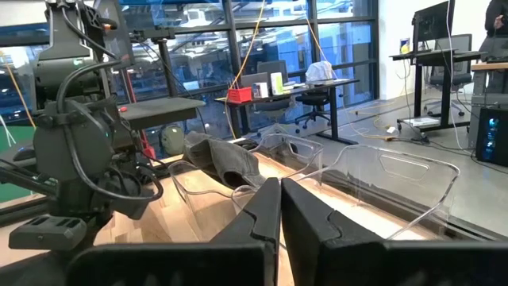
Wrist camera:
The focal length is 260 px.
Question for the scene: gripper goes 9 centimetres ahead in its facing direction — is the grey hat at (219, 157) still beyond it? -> yes
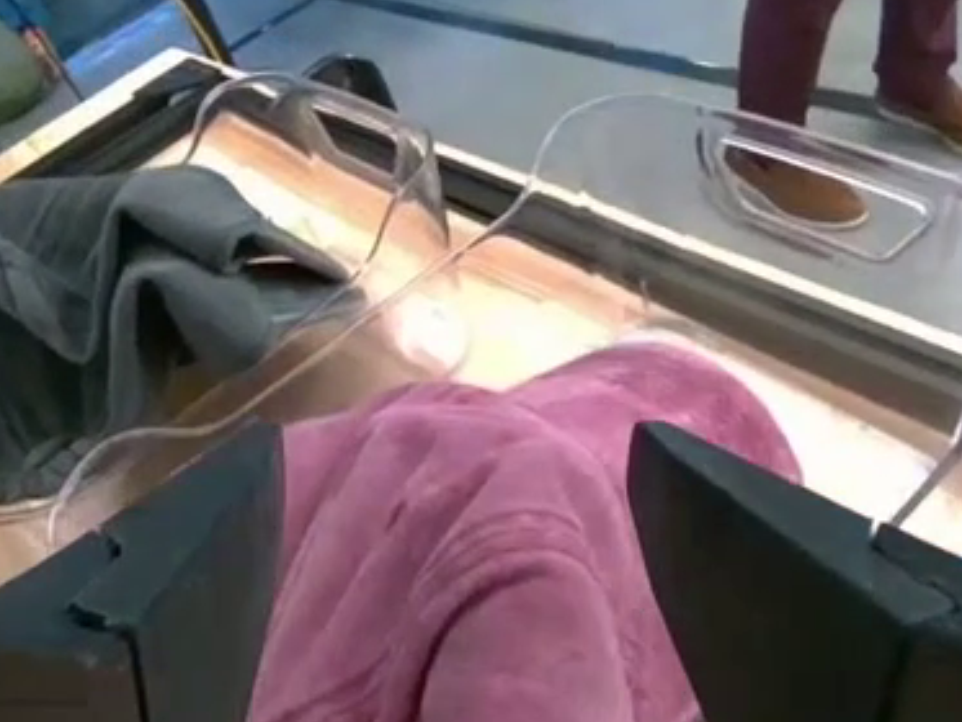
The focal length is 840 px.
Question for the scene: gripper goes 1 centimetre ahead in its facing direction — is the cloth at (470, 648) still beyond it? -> yes
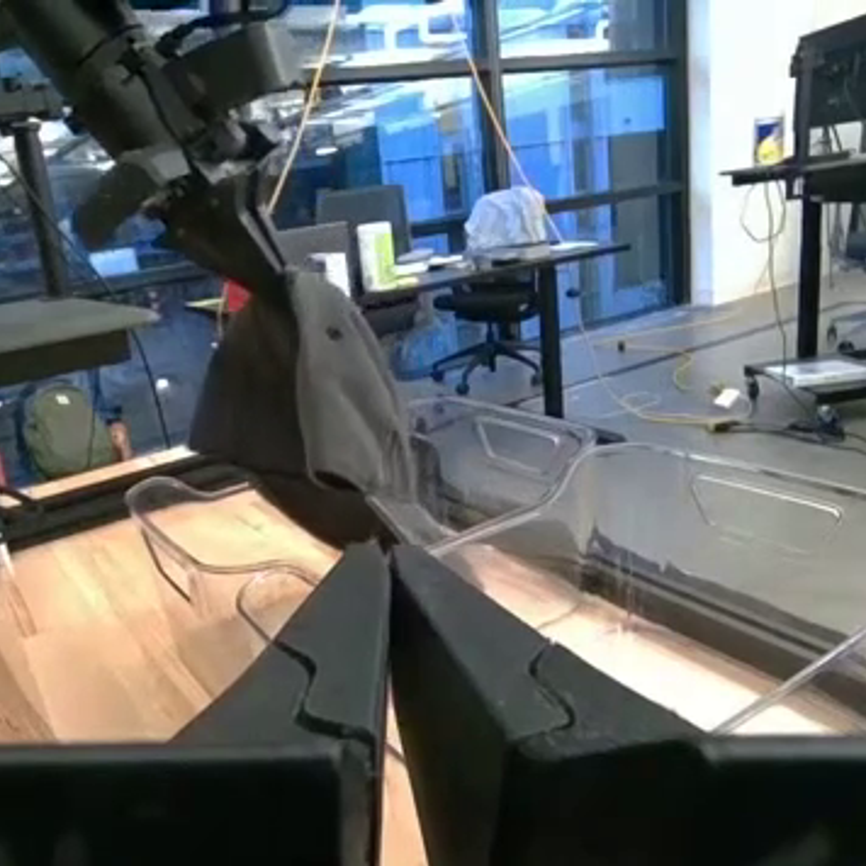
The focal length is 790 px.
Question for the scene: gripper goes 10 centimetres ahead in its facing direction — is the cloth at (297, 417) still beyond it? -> yes
